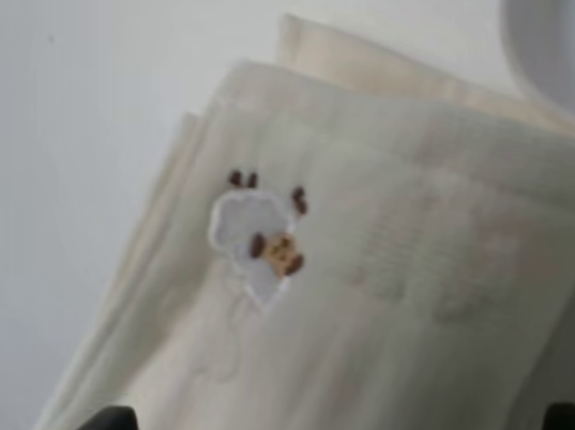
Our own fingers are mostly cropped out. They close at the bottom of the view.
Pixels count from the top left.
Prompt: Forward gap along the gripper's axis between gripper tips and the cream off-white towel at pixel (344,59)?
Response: 8.2 cm

